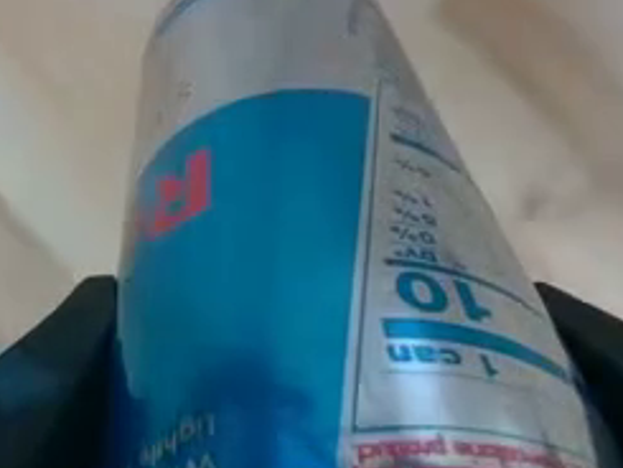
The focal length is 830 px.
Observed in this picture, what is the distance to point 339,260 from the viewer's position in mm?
77

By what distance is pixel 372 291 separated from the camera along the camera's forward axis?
0.074m

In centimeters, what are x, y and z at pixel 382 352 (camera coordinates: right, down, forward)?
(0.6, 1.0, 6.9)

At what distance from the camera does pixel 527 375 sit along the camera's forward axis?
0.238 feet

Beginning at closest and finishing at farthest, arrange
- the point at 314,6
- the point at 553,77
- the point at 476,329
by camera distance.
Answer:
the point at 476,329, the point at 314,6, the point at 553,77

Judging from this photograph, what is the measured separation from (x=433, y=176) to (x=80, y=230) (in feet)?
0.806

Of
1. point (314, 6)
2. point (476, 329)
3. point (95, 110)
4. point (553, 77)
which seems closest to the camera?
point (476, 329)

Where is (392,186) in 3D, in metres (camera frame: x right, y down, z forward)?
(0.008, -0.005, 0.087)

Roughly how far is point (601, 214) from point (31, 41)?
0.211m

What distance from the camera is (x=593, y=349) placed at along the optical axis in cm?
8.6

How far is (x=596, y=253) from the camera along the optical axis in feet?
0.945

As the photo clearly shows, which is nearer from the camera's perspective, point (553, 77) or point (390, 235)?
point (390, 235)

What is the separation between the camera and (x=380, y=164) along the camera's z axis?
3.55 inches

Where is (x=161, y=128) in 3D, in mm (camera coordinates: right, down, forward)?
(-20, -14, 110)

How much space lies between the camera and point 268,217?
83mm

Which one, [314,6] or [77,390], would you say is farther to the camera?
[314,6]

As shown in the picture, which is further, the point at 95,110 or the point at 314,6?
the point at 95,110

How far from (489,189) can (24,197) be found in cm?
17.5

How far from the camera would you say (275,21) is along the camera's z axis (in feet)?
0.386

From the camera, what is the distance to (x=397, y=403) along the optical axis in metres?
0.065

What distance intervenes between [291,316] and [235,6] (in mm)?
69
